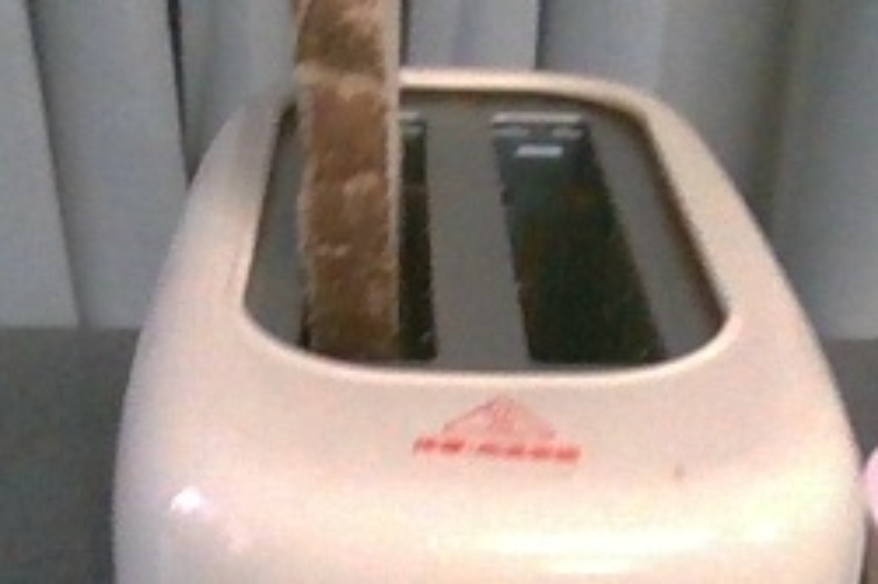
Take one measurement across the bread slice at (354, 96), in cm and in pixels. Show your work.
Physical span ≈ 1.8 cm
Endpoints: (299, 96), (397, 96)
Span in the image = 397 - 299 = 98 px
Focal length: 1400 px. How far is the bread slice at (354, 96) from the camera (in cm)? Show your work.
Depth = focal length * physical span / span in the image = 1400 * 1.8 / 98 = 25.7 cm
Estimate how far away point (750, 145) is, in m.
0.591
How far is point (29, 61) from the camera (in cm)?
52.3
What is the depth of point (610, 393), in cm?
22.6
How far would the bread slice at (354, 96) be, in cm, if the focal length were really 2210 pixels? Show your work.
Depth = focal length * physical span / span in the image = 2210 * 1.8 / 98 = 40.6 cm
